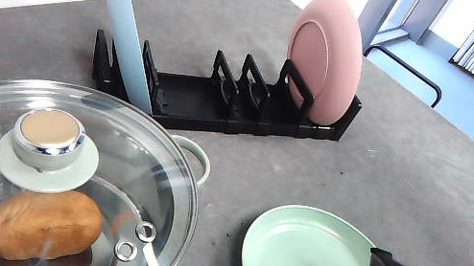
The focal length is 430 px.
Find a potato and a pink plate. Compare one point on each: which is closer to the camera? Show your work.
Potato: pixel (33, 225), depth ≈ 36.2 cm
Pink plate: pixel (324, 49), depth ≈ 63.1 cm
Depths: 36.2 < 63.1
Closer to the camera: potato
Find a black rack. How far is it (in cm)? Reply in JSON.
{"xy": [214, 103], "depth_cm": 70.5}
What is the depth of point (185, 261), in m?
0.50
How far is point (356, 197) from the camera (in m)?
0.66
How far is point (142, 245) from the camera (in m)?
0.32
